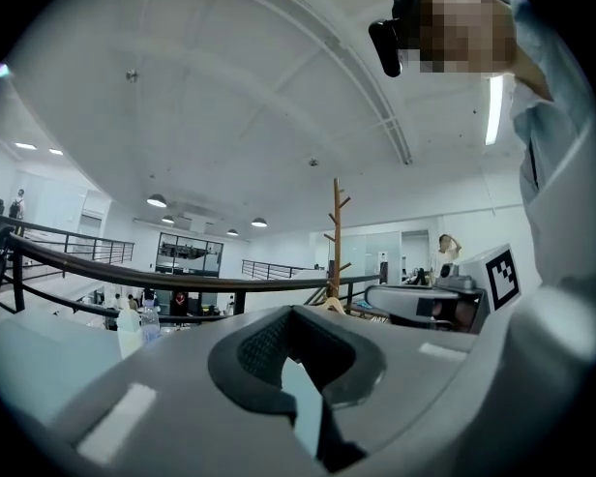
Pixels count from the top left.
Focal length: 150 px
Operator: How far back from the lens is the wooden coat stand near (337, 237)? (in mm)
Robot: About 871 mm.
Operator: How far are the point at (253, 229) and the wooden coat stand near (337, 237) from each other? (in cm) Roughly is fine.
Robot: About 619 cm.
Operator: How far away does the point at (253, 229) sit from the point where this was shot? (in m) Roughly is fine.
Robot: About 6.61 m.
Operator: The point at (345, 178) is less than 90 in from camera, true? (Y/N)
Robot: N.
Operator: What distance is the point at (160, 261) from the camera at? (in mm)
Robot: About 4888 mm.
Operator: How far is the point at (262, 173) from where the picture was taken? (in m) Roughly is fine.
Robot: About 3.83 m.
